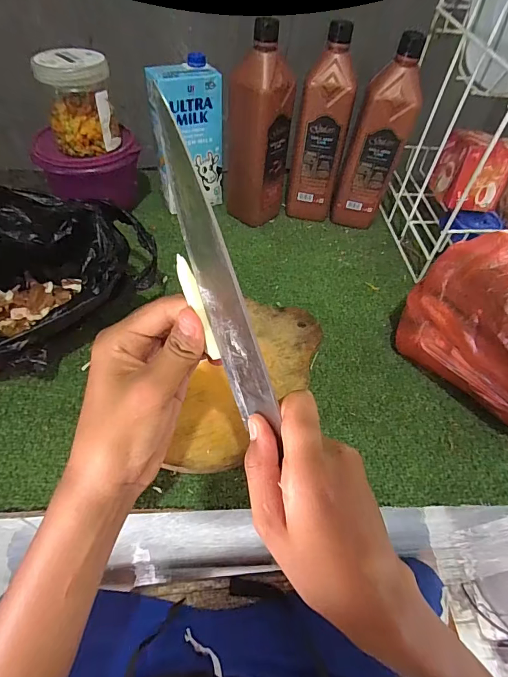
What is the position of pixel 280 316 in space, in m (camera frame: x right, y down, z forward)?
(0.035, -0.029, 0.513)

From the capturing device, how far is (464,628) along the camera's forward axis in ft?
3.973

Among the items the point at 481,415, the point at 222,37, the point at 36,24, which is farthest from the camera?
the point at 222,37

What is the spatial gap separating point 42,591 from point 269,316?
14.15 inches

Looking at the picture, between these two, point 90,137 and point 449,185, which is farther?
point 449,185

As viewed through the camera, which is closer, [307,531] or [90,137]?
[307,531]

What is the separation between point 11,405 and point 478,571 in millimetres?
1395

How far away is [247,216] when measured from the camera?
0.650m

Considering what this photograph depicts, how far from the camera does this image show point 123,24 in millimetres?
1077

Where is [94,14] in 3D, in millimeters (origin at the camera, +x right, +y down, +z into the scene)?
(-419, -853, 1039)

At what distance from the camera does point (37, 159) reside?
55.1 centimetres

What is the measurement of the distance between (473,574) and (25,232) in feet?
4.867

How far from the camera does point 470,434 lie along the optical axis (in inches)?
17.76

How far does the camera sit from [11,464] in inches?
15.20

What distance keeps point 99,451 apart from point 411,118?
0.569 metres

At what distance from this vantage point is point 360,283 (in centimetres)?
59.8

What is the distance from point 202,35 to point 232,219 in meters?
0.813

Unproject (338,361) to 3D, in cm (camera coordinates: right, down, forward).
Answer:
(10.6, 2.9, 49.6)

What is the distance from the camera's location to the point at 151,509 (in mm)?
370

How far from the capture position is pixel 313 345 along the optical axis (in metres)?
0.484

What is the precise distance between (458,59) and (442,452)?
50.1 cm

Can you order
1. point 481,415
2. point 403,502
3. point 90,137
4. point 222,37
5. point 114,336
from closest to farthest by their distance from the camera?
1. point 114,336
2. point 403,502
3. point 481,415
4. point 90,137
5. point 222,37
